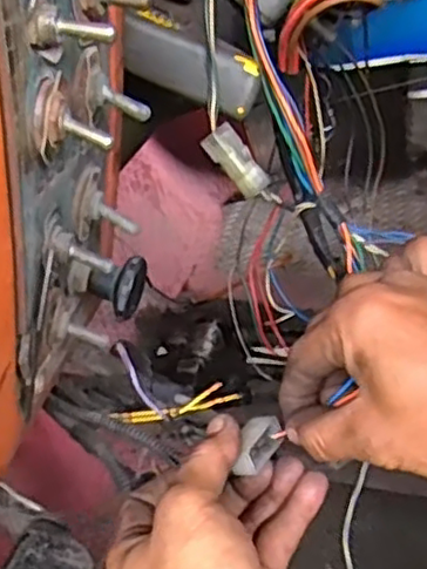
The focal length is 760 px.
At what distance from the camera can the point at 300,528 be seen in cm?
36.4

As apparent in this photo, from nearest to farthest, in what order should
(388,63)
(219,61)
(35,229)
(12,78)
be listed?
1. (12,78)
2. (35,229)
3. (219,61)
4. (388,63)

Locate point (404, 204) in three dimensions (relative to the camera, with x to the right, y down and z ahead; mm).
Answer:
(395, -165, 1572)

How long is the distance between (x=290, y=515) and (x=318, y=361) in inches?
3.48

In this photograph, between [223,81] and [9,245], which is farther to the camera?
[223,81]

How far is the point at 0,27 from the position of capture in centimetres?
21.2

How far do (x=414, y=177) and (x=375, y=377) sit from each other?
1452 mm

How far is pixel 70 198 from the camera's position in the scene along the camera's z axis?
292 millimetres

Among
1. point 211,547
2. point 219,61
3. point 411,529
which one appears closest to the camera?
point 211,547

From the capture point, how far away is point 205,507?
0.314 m

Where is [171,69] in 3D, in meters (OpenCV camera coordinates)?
(-0.019, -0.100, 0.356)

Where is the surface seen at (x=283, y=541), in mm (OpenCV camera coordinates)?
(34, 124, 363)

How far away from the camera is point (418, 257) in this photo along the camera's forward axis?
362mm

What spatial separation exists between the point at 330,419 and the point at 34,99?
18.0 cm

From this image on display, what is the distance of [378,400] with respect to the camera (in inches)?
11.83

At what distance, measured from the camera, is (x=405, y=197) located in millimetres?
1600

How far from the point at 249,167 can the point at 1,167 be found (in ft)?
0.504

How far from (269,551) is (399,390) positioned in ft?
0.399

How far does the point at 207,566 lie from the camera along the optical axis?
0.295 meters

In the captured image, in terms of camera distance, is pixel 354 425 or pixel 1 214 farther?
pixel 354 425

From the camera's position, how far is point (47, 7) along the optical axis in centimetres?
23.1

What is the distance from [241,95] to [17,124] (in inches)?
5.90
